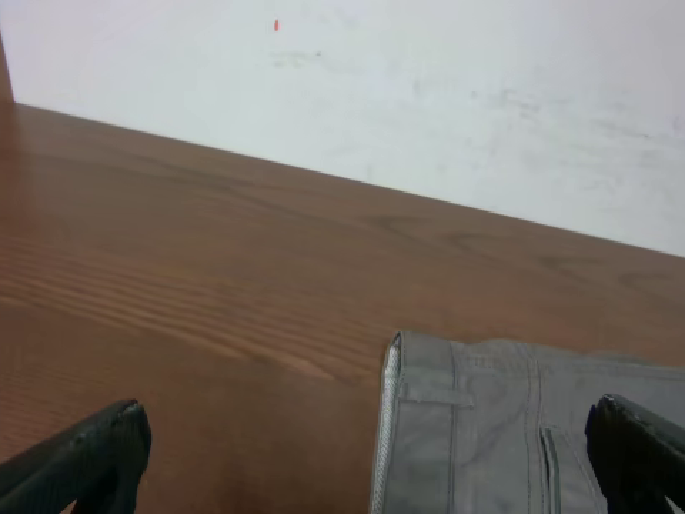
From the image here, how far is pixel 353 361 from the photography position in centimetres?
33.8

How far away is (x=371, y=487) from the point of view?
0.258 meters

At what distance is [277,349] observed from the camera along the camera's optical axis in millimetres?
338

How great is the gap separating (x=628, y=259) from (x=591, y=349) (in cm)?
22.5

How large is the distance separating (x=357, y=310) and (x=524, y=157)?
0.315 meters

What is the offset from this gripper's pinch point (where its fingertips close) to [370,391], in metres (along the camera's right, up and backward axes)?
(0.015, -0.058, -0.222)

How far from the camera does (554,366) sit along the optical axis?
35.5 cm

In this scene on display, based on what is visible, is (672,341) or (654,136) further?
(654,136)

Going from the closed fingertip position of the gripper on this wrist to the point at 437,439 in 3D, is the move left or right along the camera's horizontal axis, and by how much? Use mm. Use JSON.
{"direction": "right", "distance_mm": 54}

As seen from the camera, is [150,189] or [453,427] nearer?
[453,427]

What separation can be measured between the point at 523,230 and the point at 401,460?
38.6 centimetres

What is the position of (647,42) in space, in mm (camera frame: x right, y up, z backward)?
(326, 230, -472)

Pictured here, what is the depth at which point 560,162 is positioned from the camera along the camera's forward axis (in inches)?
21.61

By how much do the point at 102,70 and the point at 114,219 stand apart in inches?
10.17

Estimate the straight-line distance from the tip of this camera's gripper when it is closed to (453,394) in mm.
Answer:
239

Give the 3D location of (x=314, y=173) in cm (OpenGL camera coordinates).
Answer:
(-3.5, 10.9, -61.1)

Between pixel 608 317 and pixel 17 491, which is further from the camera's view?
pixel 608 317

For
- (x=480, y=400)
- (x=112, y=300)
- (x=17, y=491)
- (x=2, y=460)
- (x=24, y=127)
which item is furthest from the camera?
(x=24, y=127)

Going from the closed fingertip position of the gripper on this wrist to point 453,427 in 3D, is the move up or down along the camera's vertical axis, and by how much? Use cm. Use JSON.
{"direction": "down", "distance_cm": 7.5}

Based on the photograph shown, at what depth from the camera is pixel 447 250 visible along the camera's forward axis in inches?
19.53

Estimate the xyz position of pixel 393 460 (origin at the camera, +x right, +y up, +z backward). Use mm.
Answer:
(30, -120, -271)

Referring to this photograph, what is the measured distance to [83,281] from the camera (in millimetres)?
366

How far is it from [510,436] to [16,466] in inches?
11.25

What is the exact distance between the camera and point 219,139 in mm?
609

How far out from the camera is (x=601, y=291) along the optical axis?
476 millimetres

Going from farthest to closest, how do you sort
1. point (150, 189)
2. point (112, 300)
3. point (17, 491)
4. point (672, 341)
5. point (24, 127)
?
point (24, 127) → point (150, 189) → point (672, 341) → point (112, 300) → point (17, 491)

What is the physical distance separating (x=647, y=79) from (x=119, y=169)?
1.953ft
